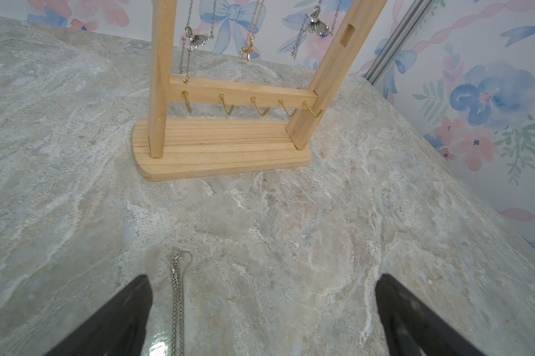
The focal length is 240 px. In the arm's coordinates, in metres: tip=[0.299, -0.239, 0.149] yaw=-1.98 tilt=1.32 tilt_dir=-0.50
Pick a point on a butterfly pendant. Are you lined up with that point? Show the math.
Butterfly pendant: at (194, 42)
Where the gripper would land if it went straight down: (205, 352)
Offset right in the image ≈ -0.070 m
Offset up in the image ≈ 0.182 m
Image right, in the arm's axes = (cos(yaw), sin(yaw)) = (cos(-1.98), sin(-1.98)) = (-0.398, -0.917)
Image up, in the arm's axes = (-sin(yaw), cos(yaw)) = (0.917, -0.398)
Move = offset right * image right + offset up * image up = -0.070 * (-0.398, -0.917) + 0.182 * (0.917, -0.398) = (0.195, -0.008) m
Target = tip + move = (0.299, -0.239) + (0.195, -0.008) = (0.494, -0.247) m
Length of the move = sqrt(0.195^2 + (-0.008)^2) = 0.195 m
Lined up (within 0.02 m)? 0.195 >= 0.02, so no
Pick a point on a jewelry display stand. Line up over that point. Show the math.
Jewelry display stand: at (187, 147)
Where the gripper would land if it went straight down: (205, 352)
Offset right in the image ≈ -0.060 m
Offset up in the image ≈ 0.183 m
Image right, in the arm's axes = (cos(yaw), sin(yaw)) = (cos(-1.98), sin(-1.98)) = (-0.398, -0.917)
Image up, in the arm's axes = (-sin(yaw), cos(yaw)) = (0.917, -0.398)
Move = offset right * image right + offset up * image up = -0.060 * (-0.398, -0.917) + 0.183 * (0.917, -0.398) = (0.192, -0.018) m
Target = tip + move = (0.299, -0.239) + (0.192, -0.018) = (0.491, -0.257) m
Length of the move = sqrt(0.192^2 + (-0.018)^2) = 0.193 m
Lined up already (within 0.02 m)? 0.193 >= 0.02, so no
